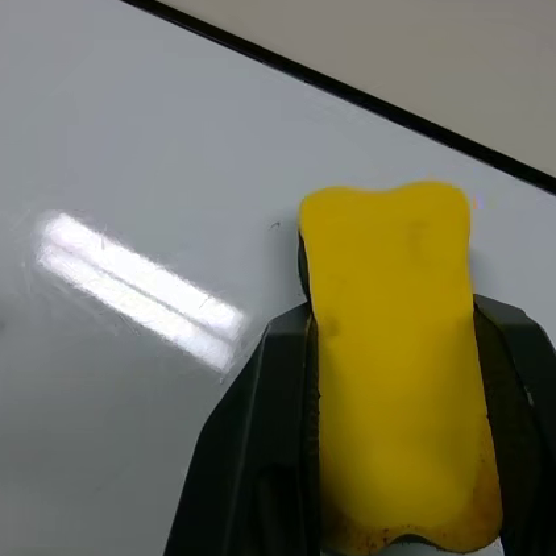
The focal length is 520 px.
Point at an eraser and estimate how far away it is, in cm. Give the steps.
Pixel: (398, 351)
Endpoints: (387, 190), (413, 534)
Apparent size = √((413 − 387)² + (534 − 190)²) = 345 px
Real size ≈ 6.2 cm
Distance from the camera = focal length × real size ÷ apparent size = 520 × 6.2 ÷ 345 = 9.3 cm
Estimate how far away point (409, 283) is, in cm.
9.6
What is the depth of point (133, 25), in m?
0.13
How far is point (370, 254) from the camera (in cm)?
9.9
